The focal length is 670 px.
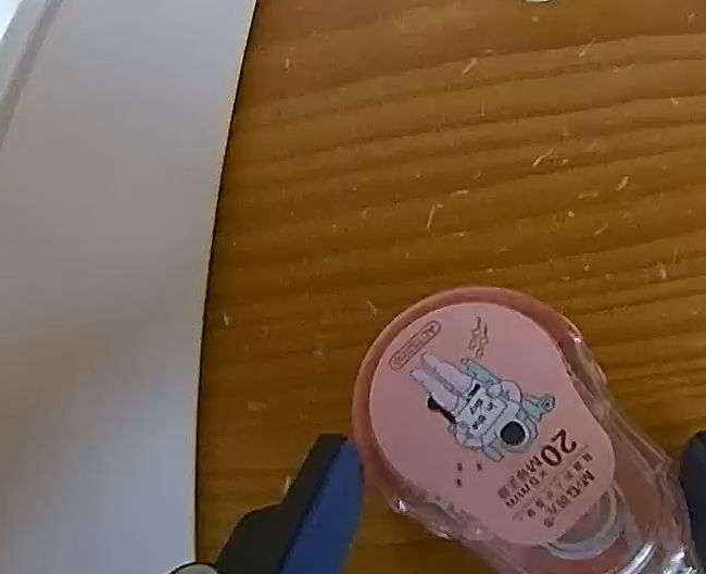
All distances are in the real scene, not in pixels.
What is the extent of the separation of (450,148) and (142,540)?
118 millimetres

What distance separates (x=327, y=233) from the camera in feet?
0.565

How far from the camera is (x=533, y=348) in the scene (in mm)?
113

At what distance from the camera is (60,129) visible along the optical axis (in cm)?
12.9

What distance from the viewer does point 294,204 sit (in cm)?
18.1

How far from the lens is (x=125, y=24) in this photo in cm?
15.2

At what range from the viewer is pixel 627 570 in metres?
0.097

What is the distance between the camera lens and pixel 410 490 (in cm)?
11.5

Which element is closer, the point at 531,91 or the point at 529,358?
the point at 529,358

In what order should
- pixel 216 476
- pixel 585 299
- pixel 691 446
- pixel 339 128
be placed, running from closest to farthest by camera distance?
pixel 691 446, pixel 585 299, pixel 216 476, pixel 339 128

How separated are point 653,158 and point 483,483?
8.6 centimetres

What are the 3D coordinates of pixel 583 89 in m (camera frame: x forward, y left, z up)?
(0.156, -0.056, 0.050)

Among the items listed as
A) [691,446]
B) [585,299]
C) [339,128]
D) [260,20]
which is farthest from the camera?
[260,20]

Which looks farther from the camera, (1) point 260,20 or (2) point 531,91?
(1) point 260,20

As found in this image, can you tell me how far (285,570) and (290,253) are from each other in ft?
0.332

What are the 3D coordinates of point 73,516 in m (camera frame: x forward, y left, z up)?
(0.116, 0.056, -0.043)

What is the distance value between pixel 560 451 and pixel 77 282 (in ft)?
0.323

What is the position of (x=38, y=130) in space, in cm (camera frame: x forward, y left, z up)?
(12.3, 6.5, 3.0)

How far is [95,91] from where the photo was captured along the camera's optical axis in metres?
0.140

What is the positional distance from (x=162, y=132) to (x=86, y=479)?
0.287ft

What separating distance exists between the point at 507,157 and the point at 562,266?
0.033 meters

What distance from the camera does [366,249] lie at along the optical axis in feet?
0.541

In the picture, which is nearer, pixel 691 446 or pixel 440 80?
pixel 691 446
